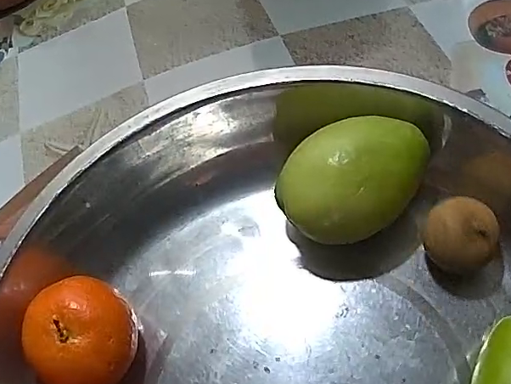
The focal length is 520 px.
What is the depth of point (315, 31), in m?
0.22
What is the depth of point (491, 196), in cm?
16.2
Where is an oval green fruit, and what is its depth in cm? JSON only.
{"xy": [355, 172], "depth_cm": 15.8}
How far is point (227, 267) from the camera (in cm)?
19.1
